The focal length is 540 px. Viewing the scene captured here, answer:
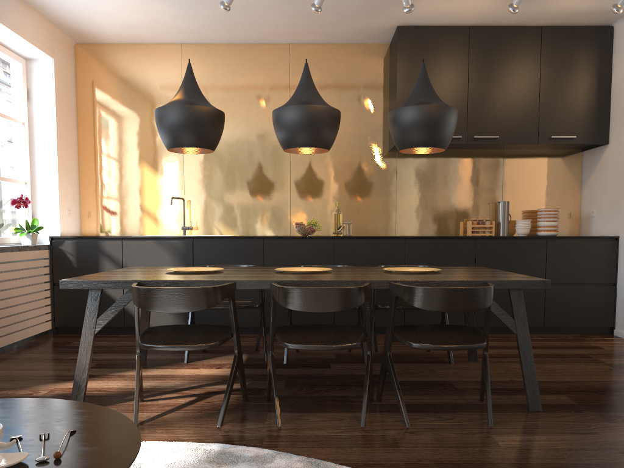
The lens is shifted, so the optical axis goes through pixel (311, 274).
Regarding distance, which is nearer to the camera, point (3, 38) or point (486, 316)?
point (486, 316)

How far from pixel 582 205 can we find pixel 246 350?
3691 mm

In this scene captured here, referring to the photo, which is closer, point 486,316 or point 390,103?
point 486,316

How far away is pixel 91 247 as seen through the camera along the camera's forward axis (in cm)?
479

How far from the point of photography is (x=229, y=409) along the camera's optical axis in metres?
2.81

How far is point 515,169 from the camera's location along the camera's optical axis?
5.43 m

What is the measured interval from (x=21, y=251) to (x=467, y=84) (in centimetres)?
410

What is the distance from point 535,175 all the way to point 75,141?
4617 millimetres

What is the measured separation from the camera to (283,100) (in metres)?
5.38

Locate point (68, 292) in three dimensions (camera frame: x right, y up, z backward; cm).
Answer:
(-218, -16, -482)

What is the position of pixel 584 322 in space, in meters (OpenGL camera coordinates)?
(2.45, -0.43, -4.84)

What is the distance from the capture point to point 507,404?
2.89 metres

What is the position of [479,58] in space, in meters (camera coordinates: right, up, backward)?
(1.52, 1.96, -4.88)

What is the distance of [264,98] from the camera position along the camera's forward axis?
5377mm

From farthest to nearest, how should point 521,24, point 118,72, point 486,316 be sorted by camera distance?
point 118,72, point 521,24, point 486,316

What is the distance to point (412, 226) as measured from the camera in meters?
5.47

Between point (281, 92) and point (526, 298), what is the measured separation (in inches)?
121

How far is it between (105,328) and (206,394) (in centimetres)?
222

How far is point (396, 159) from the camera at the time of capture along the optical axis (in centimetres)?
542

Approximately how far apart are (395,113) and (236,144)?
8.59 feet

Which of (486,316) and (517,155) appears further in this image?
(517,155)

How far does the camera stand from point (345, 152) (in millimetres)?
5418

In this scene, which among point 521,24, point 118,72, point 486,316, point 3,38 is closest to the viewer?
point 486,316
